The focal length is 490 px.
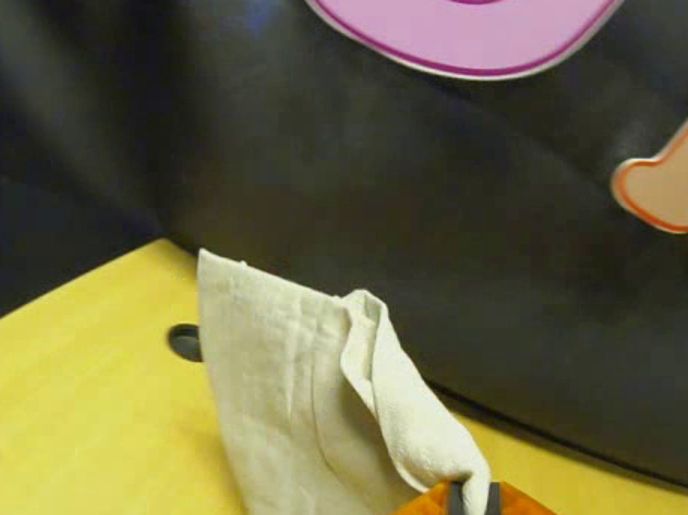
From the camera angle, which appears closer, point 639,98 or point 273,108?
point 639,98

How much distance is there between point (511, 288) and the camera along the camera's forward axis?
1.109 feet

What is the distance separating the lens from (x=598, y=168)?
0.874 feet

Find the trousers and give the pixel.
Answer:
[303,401]

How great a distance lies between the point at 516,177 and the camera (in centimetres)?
29.3

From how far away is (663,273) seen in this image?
0.289 m

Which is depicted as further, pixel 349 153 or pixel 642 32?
pixel 349 153

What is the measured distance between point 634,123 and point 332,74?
0.203 metres

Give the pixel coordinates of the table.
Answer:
(33, 463)

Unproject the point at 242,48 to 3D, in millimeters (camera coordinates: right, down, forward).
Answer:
(-86, -174, 325)

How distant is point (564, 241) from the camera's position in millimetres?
305

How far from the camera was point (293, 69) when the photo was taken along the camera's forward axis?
12.59 inches

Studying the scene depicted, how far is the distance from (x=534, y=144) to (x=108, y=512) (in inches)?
14.85

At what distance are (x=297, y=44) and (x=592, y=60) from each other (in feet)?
0.649

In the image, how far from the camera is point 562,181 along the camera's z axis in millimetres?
282

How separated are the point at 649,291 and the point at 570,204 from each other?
10.3 centimetres

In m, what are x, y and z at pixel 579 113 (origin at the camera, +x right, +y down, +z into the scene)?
(0.138, -0.104, 0.255)

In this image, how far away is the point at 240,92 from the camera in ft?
1.127
